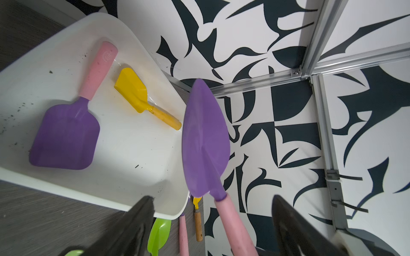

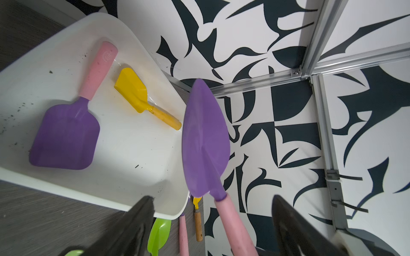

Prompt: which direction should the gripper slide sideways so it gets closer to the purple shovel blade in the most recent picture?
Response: Left

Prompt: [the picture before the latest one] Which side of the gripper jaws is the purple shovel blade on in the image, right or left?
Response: Left

